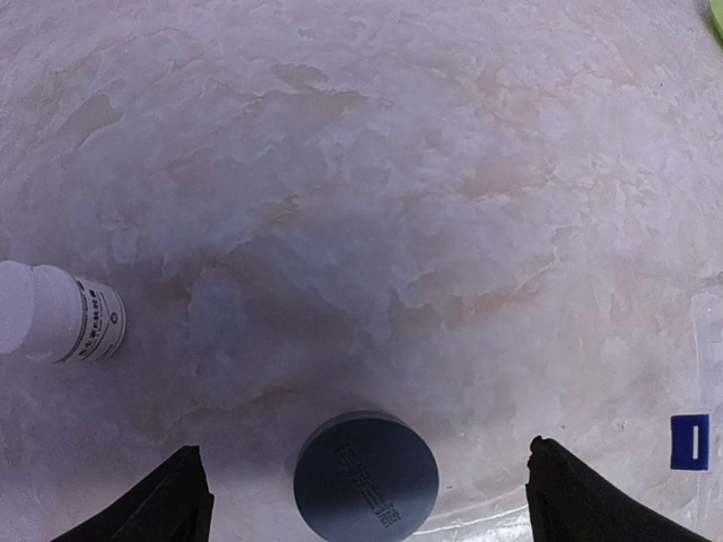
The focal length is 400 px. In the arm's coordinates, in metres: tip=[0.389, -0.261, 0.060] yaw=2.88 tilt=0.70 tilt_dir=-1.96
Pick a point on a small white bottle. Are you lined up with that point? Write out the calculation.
Small white bottle: at (57, 325)
Going straight down, the gripper lands at: (356, 446)
Gap right in the image: about -0.095 m
Gap up in the image: about 0.037 m
Image right, in the arm's axes = (cos(yaw), sin(yaw)) = (cos(2.88), sin(2.88)) = (-0.966, 0.259)
Image up, in the arm's axes = (-sin(yaw), cos(yaw)) = (-0.259, -0.966)
Move = gap right * image right + gap up * image up = -0.095 * (-0.966, 0.259) + 0.037 * (-0.259, -0.966) = (0.082, -0.060) m
Goal = tip + move = (0.389, -0.261) + (0.082, -0.060) = (0.471, -0.321) m
Length of the move = sqrt(0.082^2 + (-0.060)^2) = 0.102 m
Lined up (within 0.02 m)? 0.102 >= 0.02, so no
